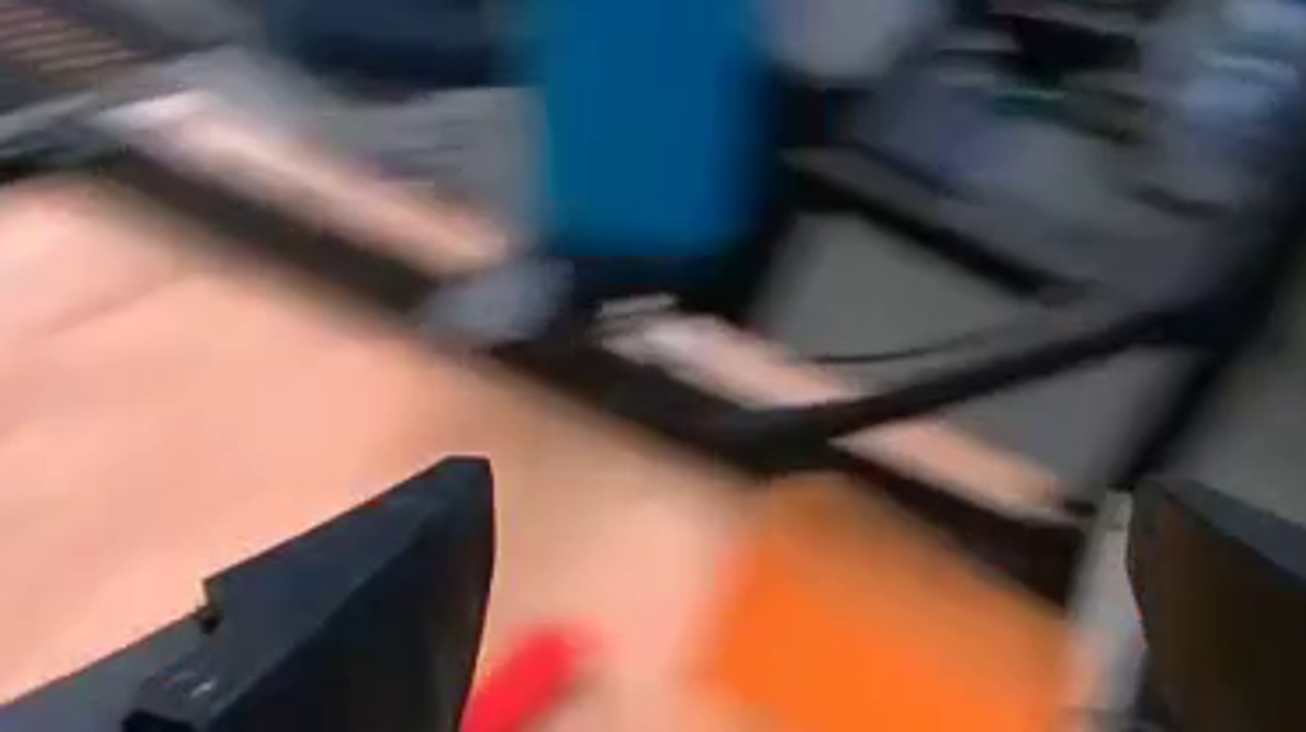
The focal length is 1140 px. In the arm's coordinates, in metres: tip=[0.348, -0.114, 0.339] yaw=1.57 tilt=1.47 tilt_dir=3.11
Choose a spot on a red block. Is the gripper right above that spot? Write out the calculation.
Red block: pixel (523, 688)
Where the gripper would land: below the picture
Error right in the picture ≈ 0.014 m
Error up in the picture ≈ 0.301 m
Picture right, in the arm's axes = (cos(yaw), sin(yaw)) = (cos(1.57), sin(1.57)) = (0.001, 1.000)
Picture up, in the arm's axes = (-sin(yaw), cos(yaw)) = (-1.000, 0.001)
Move = error right · picture right + error up · picture up = 0.014 · (0.001, 1.000) + 0.301 · (-1.000, 0.001) = (-0.301, 0.014) m
Goal = tip + move = (0.348, -0.114) + (-0.301, 0.014) = (0.047, -0.100) m
Distance to move = √((-0.301)² + 0.014²) = 0.301 m
Lined up (within 0.02 m)? 0.301 ≥ 0.02, so no
